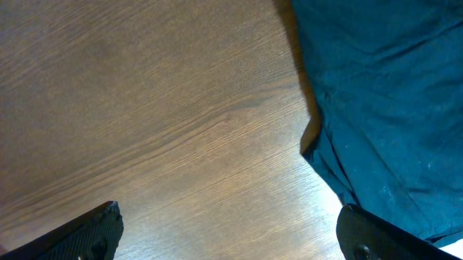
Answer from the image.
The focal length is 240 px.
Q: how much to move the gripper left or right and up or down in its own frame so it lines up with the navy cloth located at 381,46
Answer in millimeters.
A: Right 171 mm, up 47 mm
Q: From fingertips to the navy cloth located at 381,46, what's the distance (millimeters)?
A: Approx. 274 mm
